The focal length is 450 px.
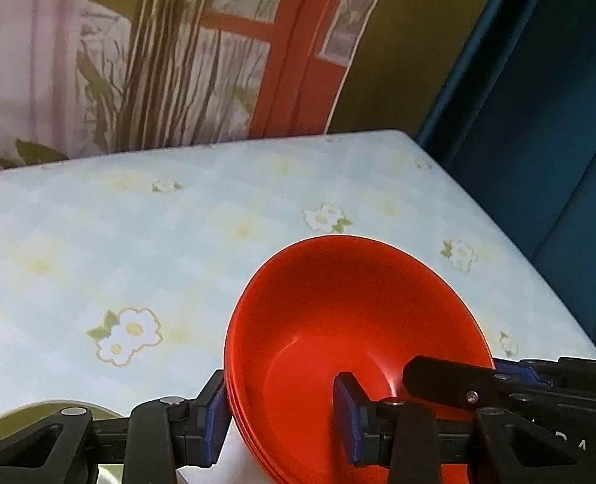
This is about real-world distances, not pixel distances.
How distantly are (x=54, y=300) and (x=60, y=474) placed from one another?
8.02 inches

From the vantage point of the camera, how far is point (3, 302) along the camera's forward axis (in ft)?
0.731

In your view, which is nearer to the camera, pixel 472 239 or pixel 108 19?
pixel 108 19

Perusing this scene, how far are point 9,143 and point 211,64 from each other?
0.202 meters

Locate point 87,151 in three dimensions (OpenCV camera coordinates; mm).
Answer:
(-202, -90, 394)

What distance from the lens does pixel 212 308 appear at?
0.888ft

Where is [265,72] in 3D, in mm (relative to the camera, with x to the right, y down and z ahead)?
(-30, -165, 413)

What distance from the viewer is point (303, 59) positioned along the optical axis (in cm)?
42.3

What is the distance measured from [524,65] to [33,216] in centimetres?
54.0

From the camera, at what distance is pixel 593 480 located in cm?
5.6

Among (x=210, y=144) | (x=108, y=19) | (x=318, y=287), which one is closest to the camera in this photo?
(x=318, y=287)

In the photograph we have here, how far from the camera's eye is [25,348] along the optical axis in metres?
0.207

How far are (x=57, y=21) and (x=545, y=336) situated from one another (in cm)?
49.8

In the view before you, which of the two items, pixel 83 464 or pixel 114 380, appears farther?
pixel 114 380

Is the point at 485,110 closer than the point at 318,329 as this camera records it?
No

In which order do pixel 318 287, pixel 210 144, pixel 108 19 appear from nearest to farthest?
pixel 318 287 → pixel 108 19 → pixel 210 144

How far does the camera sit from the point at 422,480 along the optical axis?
6.6cm

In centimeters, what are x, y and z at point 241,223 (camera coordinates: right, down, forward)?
(-4.1, -1.4, 33.1)

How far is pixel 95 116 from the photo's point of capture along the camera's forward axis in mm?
371

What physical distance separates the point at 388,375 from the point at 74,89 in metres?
0.340

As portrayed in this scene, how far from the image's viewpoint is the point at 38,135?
35.5 cm

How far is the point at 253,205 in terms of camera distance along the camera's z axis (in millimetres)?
350

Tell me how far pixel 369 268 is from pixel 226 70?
28.2cm
